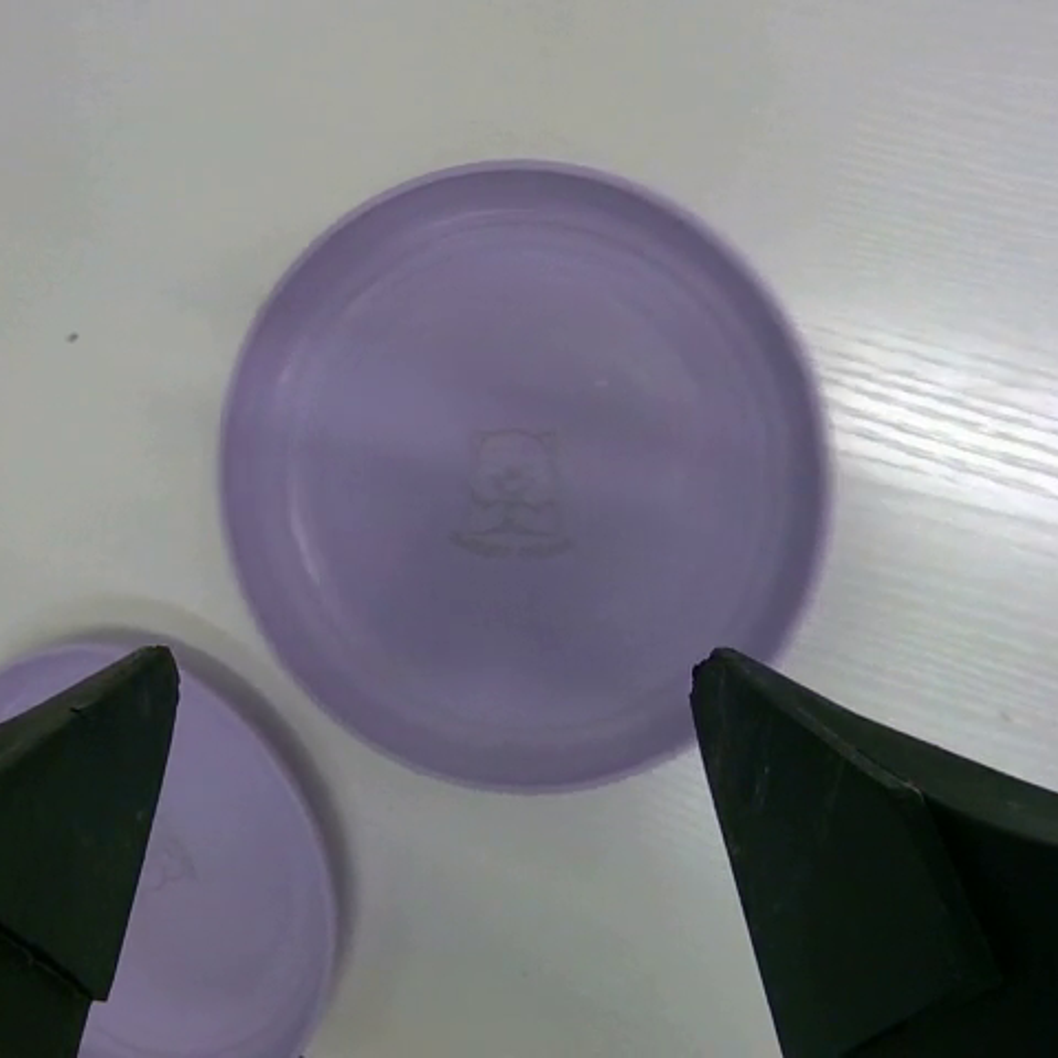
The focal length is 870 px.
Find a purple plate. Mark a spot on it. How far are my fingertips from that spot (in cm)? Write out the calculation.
Where the fingertips would meet: at (431, 666), depth ≈ 14.9 cm
Purple plate: at (527, 463), depth ≈ 29.0 cm
Forward = object depth - fingertip depth = 29.0 - 14.9 = 14.1 cm
Right of the fingertips ≈ 2.9 cm
Down from the fingertips ≈ -4.7 cm
Distance = sqrt(forward^2 + right^2 + down^2) = sqrt(14.1^2 + 2.9^2 + (-4.7)^2) = 15.1 cm
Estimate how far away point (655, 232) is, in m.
0.261
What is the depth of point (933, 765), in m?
0.091
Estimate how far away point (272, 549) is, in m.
0.315
